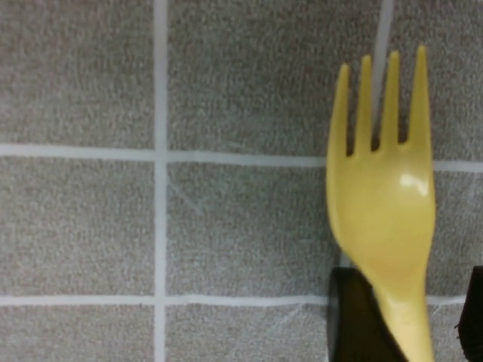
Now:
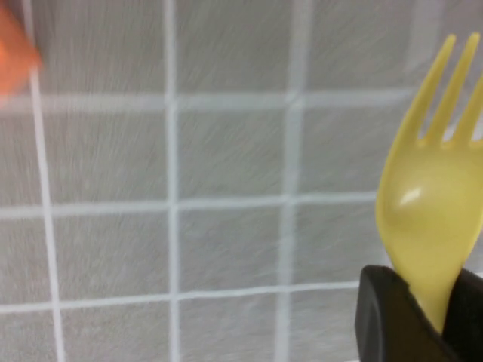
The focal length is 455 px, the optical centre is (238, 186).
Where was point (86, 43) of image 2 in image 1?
out of view
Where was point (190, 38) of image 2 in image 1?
out of view
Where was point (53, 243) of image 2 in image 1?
out of view
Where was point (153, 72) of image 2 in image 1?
out of view
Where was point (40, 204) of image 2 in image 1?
out of view
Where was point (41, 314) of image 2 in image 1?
out of view
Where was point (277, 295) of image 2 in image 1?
hidden
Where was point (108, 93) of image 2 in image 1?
out of view
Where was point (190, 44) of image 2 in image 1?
out of view
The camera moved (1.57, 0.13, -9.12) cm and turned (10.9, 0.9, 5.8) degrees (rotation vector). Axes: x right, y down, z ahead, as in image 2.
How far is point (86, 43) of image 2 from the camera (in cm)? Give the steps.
Same point in image 1: out of view, so can't triangulate
Depth by eye ≈ 20.0 cm
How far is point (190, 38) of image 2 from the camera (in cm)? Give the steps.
Same point in image 1: out of view, so can't triangulate
Depth by eye ≈ 20.6 cm
